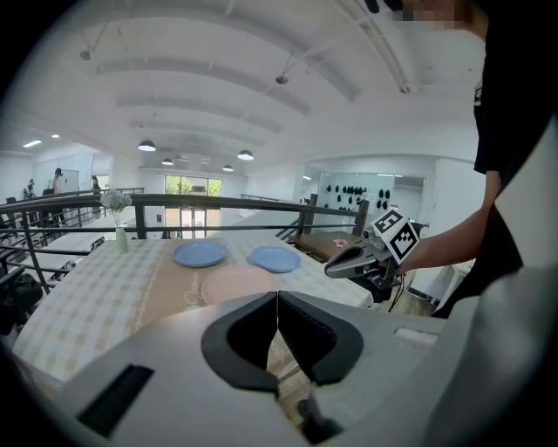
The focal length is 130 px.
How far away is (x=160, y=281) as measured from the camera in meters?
0.345

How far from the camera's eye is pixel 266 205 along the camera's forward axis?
108.1cm

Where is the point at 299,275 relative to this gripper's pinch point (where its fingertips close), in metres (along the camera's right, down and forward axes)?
(0.081, 0.170, 0.439)

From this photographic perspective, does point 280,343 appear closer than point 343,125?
Yes

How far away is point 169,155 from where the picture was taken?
4.292 metres

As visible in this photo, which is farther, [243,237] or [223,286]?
[243,237]

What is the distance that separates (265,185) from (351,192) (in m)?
3.261

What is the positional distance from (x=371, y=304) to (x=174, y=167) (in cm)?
723.6

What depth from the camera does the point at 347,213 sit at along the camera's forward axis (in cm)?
188.1

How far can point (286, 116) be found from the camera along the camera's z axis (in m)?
3.240

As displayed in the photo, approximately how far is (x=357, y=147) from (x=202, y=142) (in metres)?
5.287

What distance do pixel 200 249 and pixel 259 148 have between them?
217.71 inches

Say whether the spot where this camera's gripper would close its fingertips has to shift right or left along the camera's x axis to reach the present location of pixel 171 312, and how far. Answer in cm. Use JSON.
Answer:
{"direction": "left", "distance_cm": 29.5}

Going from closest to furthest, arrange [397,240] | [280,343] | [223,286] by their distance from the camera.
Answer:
[397,240] → [280,343] → [223,286]

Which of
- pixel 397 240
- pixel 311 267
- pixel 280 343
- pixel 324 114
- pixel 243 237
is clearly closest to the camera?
pixel 397 240

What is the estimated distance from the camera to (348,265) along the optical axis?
0.234 m

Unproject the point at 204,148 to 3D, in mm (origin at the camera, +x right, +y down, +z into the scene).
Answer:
(-3134, -3171, 4669)

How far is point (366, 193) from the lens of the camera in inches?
143.05

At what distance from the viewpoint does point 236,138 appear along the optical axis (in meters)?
4.214

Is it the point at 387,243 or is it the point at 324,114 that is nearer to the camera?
the point at 387,243

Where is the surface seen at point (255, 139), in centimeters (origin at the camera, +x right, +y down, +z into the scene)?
(-87.0, -319.4, 441.6)

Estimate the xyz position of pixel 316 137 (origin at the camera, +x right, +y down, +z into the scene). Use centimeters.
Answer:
(99.8, -234.5, 312.0)

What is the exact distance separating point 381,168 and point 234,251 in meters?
4.309

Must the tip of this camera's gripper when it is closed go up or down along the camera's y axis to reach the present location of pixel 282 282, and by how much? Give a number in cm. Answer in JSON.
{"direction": "down", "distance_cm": 17.2}

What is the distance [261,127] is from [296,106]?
1349 mm

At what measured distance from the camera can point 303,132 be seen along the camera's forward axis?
11.116 ft

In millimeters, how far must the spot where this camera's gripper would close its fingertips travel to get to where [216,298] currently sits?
357
